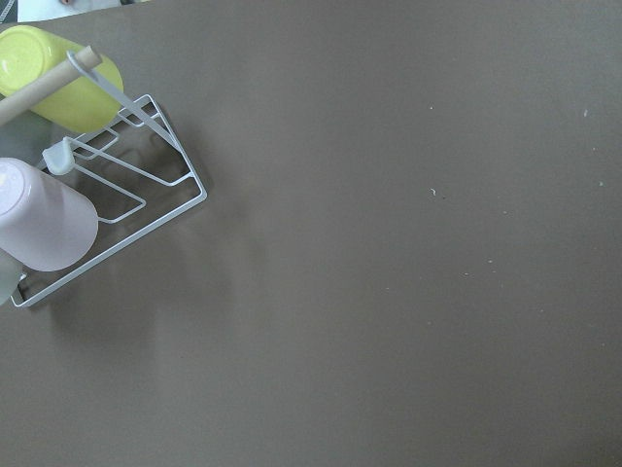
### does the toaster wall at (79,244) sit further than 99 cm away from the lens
can't see any toaster wall

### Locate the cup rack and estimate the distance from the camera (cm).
(108,213), 47.8 cm

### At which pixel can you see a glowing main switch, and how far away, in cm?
not in this picture

